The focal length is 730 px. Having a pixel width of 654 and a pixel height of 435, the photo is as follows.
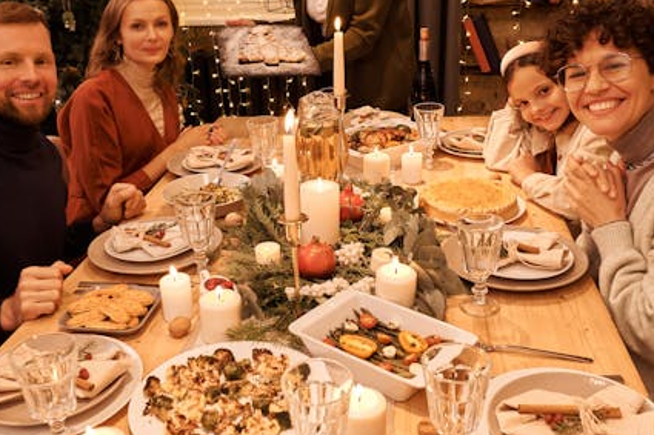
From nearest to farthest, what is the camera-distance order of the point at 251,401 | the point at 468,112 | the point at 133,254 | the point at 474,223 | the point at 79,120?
1. the point at 251,401
2. the point at 474,223
3. the point at 133,254
4. the point at 79,120
5. the point at 468,112

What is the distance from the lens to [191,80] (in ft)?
15.0

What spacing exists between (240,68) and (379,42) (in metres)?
0.97

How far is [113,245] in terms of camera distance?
176cm

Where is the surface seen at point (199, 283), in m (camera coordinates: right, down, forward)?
(-0.28, 0.15, 1.63)

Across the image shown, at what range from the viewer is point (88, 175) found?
2.46m

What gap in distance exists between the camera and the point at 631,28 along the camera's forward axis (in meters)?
1.62

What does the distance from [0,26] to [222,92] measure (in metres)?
2.80

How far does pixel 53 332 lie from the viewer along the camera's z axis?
1426 mm

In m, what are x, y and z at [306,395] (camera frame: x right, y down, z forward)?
(-0.03, 0.24, 1.02)

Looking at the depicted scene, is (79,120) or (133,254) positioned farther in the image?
(79,120)

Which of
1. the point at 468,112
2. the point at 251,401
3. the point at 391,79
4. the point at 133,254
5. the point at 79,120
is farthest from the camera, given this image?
the point at 468,112

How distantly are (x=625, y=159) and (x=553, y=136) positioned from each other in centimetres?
61

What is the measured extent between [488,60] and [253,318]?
3.20m

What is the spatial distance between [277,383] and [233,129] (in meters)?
1.72

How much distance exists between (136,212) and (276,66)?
104 cm

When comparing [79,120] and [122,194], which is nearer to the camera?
[122,194]

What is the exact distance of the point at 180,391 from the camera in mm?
1219

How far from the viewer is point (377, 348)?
1.29 metres

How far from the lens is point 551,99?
2.14 metres

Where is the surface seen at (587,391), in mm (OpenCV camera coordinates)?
(422, 281, 1215)

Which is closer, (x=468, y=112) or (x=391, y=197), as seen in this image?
(x=391, y=197)

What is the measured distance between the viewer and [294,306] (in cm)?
143
